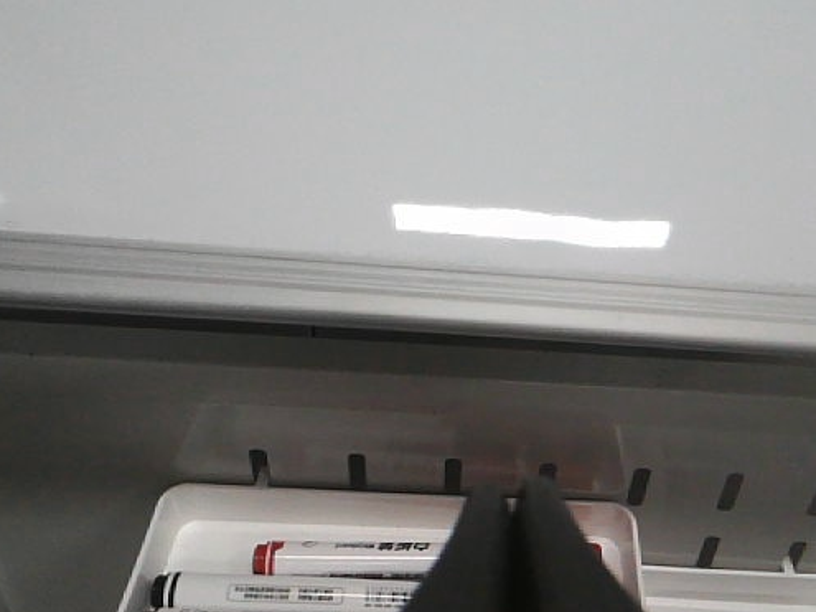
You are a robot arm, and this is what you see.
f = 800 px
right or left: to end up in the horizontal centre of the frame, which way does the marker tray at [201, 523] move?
Right
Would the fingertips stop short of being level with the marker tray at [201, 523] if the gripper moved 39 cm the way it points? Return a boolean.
False
